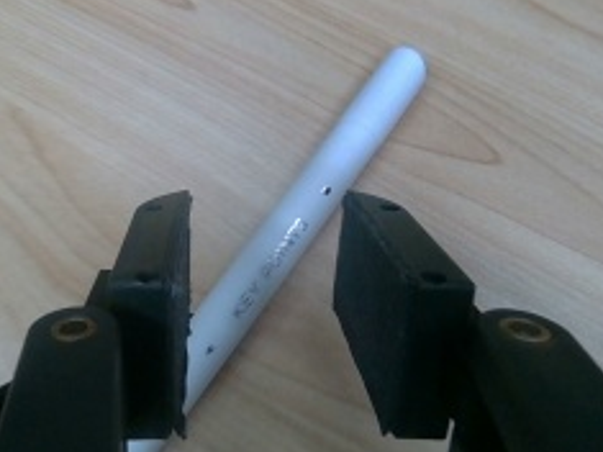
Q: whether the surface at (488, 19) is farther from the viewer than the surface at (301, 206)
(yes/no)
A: Yes.
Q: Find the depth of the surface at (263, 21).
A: 16.6 centimetres.
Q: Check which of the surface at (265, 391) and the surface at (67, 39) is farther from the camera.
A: The surface at (67, 39).
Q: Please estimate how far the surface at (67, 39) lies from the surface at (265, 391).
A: 11.8 centimetres.
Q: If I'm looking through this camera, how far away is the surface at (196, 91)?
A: 15.8 centimetres.
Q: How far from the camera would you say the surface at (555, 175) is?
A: 15.7 centimetres.
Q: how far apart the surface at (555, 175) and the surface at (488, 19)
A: 5.0 centimetres.
